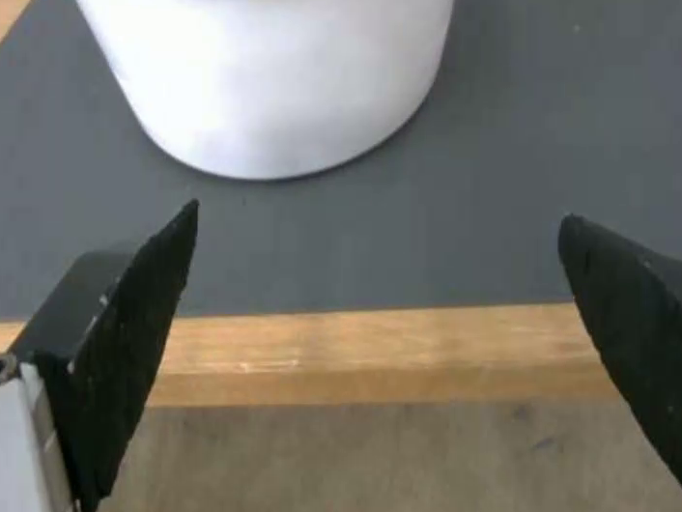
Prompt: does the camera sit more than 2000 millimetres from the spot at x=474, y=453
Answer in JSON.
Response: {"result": false}

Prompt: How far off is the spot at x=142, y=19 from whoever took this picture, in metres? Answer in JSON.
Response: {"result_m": 0.180}

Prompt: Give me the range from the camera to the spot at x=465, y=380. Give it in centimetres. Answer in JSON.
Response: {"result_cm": 19.0}

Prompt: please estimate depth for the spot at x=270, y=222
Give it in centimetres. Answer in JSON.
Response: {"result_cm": 22.7}

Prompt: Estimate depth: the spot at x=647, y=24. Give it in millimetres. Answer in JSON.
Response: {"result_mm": 303}

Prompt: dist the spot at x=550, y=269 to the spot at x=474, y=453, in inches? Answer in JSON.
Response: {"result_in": 31.5}

